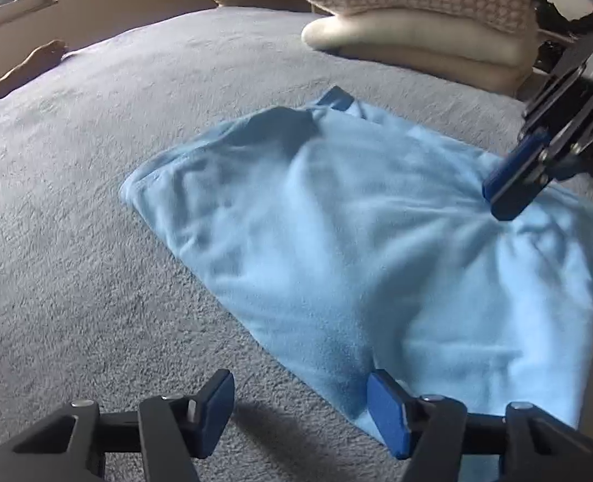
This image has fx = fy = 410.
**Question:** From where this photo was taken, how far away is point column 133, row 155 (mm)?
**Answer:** 310

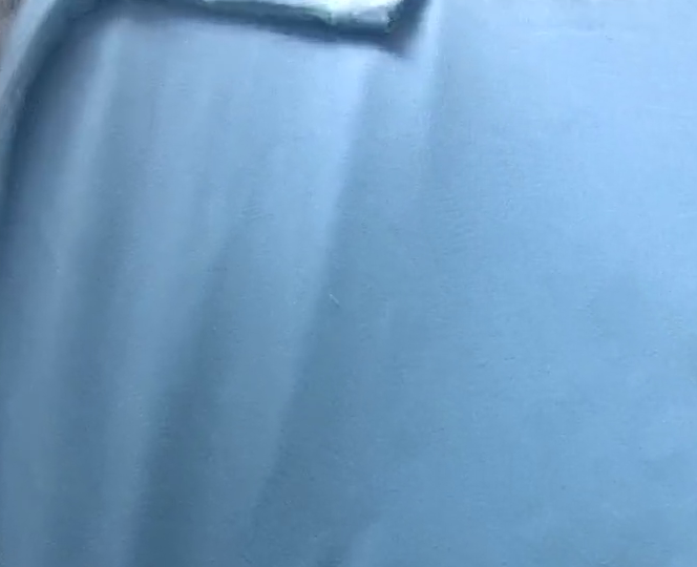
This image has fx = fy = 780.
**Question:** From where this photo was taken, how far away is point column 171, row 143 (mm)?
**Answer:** 235

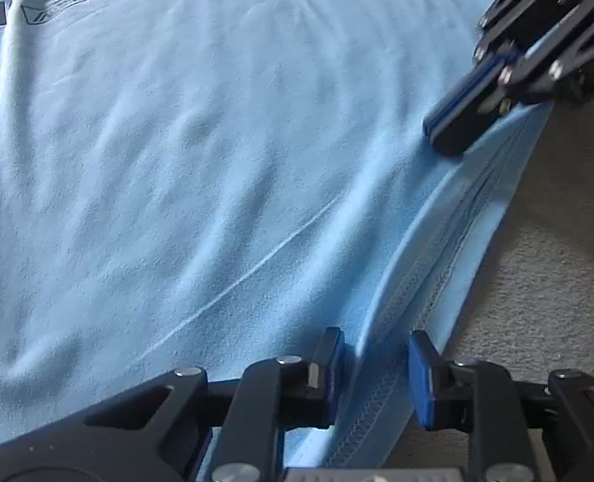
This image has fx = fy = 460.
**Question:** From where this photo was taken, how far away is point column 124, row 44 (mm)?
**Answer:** 233

